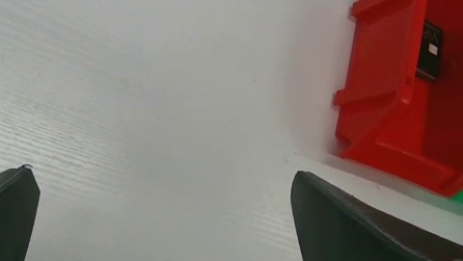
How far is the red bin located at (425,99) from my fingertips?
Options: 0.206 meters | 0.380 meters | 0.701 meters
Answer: 0.380 meters
